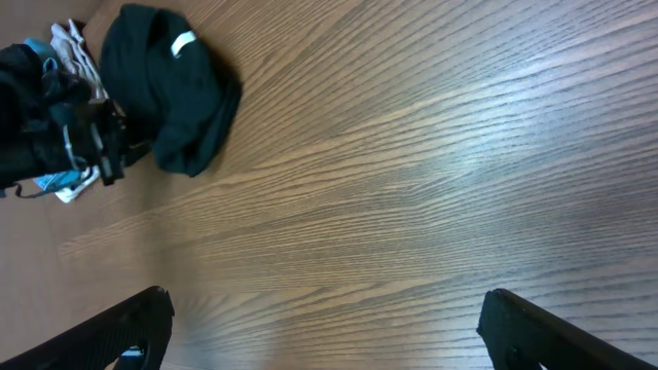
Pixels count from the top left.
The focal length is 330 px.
Which object lies further away from the lens, the point at (614, 285) or the point at (229, 276)? Use a full sentence. Answer: Depth comparison of the point at (614, 285) and the point at (229, 276): the farther is the point at (229, 276).
Between the point at (432, 177) and the point at (229, 276), what's the distance? No need to be exact. Use a full sentence. Answer: The distance separating the point at (432, 177) and the point at (229, 276) is roughly 330 mm.
So how far is the point at (154, 280) from the point at (614, 285)? No need to be exact. Use a full sentence. Answer: The 3D distance between the point at (154, 280) and the point at (614, 285) comes to 647 mm.
Camera-to-point at (432, 177) range? No need to be exact. Use a full sentence. Answer: From the viewpoint of this photo, the point at (432, 177) is 307 mm away.
Say the depth of the point at (525, 119). No need to be exact. Use a full sentence. Answer: From the viewpoint of this photo, the point at (525, 119) is 261 mm away.
Which of these two is further from the camera: the point at (154, 280), the point at (56, 171)? Use a full sentence. Answer: In this photo, of the point at (154, 280) and the point at (56, 171), the more distant one is the point at (154, 280).
